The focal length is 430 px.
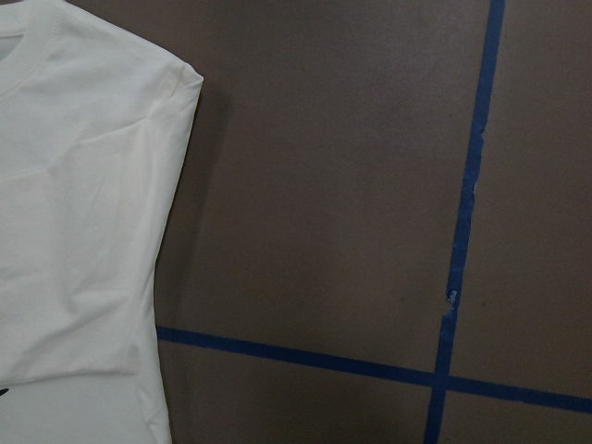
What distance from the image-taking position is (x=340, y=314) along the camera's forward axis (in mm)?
303

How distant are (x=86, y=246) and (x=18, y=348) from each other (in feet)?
0.296

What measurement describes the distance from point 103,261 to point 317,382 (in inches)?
7.01

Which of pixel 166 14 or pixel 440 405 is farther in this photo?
pixel 166 14

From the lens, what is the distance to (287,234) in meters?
0.308

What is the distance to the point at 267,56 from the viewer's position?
31.4 centimetres

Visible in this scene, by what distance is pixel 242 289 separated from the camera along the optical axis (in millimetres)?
309

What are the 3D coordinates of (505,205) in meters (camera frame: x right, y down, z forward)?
(0.144, -0.010, 0.296)

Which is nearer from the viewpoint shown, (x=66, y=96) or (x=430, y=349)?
(x=430, y=349)

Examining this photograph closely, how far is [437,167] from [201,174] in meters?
0.170

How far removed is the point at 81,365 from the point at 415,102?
30.4 centimetres

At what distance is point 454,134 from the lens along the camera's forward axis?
0.301 meters

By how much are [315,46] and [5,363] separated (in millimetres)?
325

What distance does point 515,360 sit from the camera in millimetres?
292

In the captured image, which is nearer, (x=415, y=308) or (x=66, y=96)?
(x=415, y=308)

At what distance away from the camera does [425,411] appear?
296mm

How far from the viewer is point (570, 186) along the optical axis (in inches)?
11.54

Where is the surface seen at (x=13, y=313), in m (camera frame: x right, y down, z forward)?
(-0.209, 0.068, 0.314)

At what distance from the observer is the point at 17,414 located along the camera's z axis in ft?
1.019

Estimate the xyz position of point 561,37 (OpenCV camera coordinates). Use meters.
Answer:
(0.185, -0.128, 0.297)

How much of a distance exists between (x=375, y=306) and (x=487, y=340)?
79 mm
